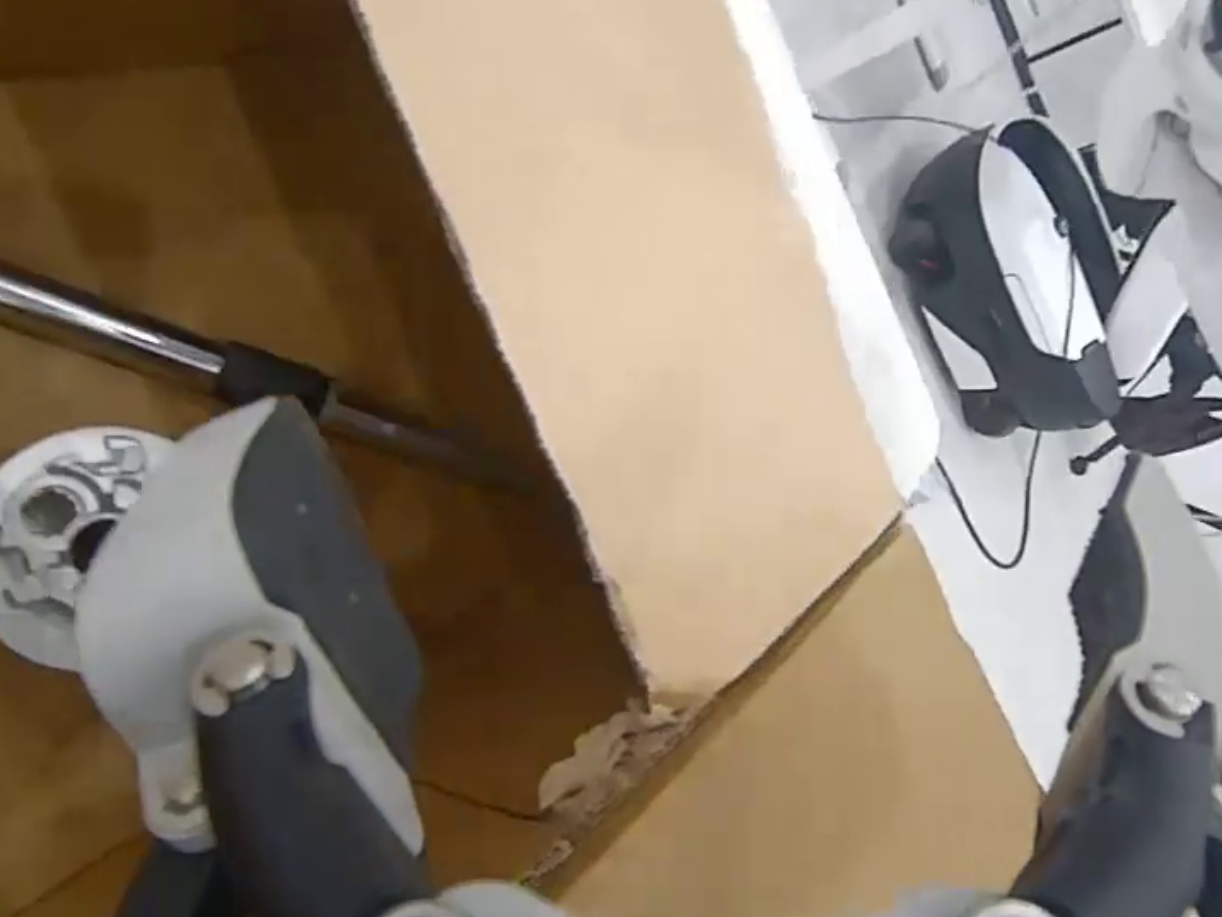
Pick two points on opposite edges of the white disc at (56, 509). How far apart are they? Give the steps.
Physical size: about 5.8 cm
Opposite edges: (1, 641), (91, 427)
Size in pixels = sqrt((91 - 1)^2 + (641 - 427)^2) = 232 px
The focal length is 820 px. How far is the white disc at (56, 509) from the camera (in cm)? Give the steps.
Distance = focal length * physical size / size in pixels = 820 * 5.8 / 232 = 20.5 cm
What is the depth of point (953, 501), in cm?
196.2
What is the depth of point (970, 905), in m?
0.064
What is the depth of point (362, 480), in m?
0.298
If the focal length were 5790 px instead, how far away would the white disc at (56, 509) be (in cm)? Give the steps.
Distance = focal length * physical size / size in pixels = 5790 * 5.8 / 232 = 144.8 cm
